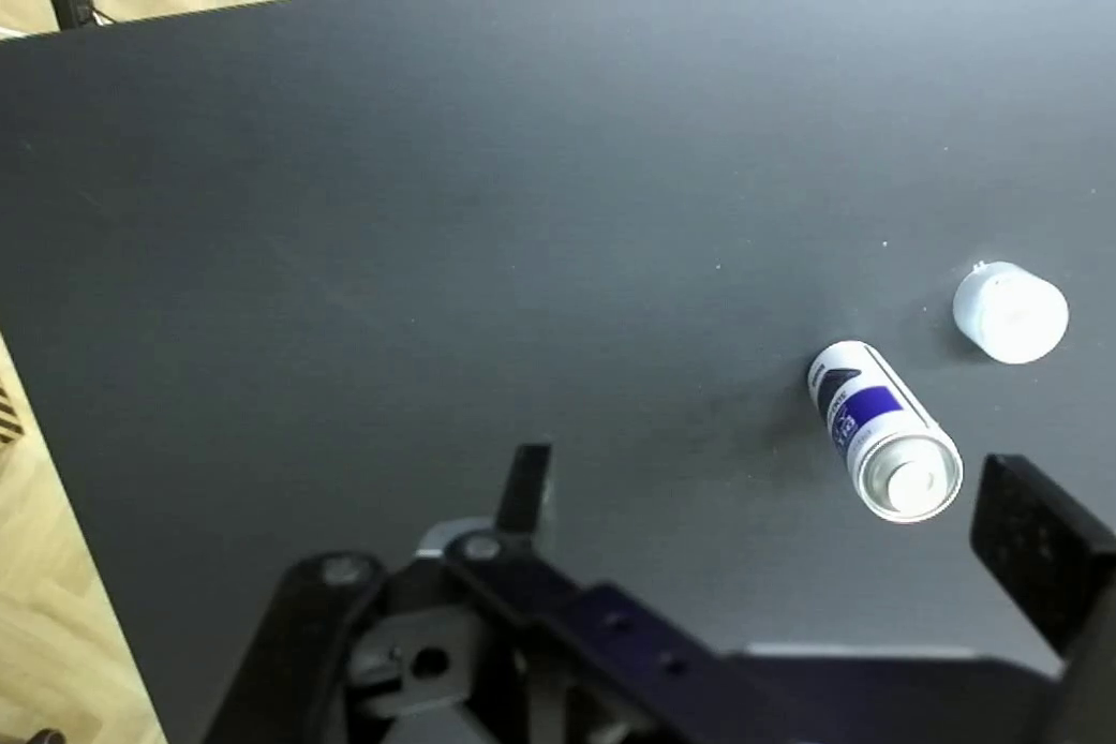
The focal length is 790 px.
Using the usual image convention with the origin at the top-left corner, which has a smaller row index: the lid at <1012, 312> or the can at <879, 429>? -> the lid
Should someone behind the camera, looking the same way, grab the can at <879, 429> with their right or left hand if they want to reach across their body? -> left
